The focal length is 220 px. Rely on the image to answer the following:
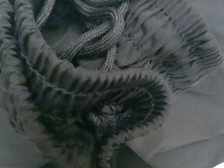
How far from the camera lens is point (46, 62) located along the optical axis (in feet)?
0.290

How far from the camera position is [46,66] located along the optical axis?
0.291ft

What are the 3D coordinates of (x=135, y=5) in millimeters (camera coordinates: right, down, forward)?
(12, -42, 123)

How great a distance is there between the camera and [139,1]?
124 millimetres

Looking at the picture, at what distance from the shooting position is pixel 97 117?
110mm

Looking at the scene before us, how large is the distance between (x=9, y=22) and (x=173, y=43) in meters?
0.083

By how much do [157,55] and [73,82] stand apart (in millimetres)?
57

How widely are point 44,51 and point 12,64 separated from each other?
0.050ft

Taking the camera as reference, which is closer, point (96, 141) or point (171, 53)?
point (96, 141)

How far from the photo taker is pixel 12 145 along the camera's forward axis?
18.2 centimetres

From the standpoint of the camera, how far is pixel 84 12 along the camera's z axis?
5.00 inches

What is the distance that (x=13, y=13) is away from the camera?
0.099 m

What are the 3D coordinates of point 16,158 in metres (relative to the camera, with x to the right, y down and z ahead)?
(-0.081, 0.063, 0.182)

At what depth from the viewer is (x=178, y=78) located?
13.4 centimetres

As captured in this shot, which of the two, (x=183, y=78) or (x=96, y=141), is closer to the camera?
(x=96, y=141)

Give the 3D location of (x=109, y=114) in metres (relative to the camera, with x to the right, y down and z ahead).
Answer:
(-0.001, 0.016, 0.113)

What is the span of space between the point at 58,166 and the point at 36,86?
0.034m

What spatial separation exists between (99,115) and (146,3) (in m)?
0.065

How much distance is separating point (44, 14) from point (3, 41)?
0.027 metres

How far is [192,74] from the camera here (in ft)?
0.435

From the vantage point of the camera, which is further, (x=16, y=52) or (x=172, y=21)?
(x=172, y=21)
